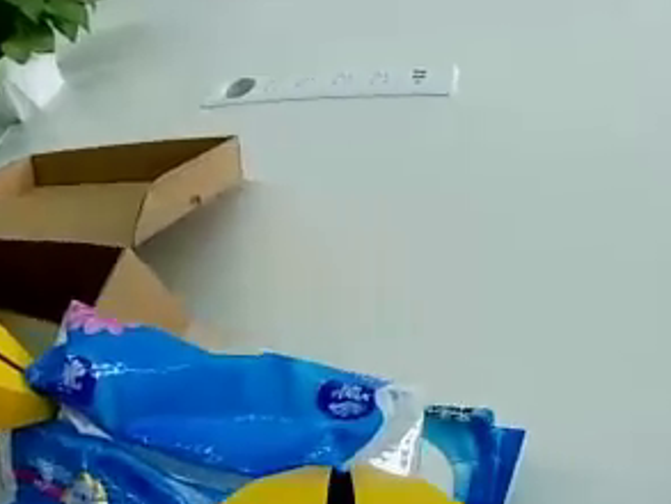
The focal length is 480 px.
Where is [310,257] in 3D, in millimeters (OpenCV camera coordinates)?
(-19, 4, 359)

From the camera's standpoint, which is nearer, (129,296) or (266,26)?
(129,296)

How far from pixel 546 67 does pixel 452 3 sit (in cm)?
20.5

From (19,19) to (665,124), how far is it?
848 millimetres

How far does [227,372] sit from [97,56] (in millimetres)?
882

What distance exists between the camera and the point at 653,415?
0.741 feet

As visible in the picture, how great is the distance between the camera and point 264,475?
4.49 inches

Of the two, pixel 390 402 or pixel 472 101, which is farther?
pixel 472 101

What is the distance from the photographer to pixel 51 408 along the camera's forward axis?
0.139 m

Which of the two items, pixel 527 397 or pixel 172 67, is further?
pixel 172 67

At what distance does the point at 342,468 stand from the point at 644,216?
1.038 ft

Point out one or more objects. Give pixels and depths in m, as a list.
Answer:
- white label strip (337,81): 0.505 m
- blue package (220,413): 0.127 m
- round white table (637,241): 0.299 m
- potted plant (3,14): 0.539 m
- open brown shoe box (62,232): 0.323 m

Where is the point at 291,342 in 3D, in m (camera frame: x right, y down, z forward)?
(-0.029, 0.060, 0.317)

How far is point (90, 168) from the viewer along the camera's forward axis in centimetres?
46.2

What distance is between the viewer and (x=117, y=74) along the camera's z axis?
691 millimetres

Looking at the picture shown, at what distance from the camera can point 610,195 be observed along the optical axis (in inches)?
12.97

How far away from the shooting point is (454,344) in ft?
0.949

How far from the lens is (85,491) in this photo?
11.9cm
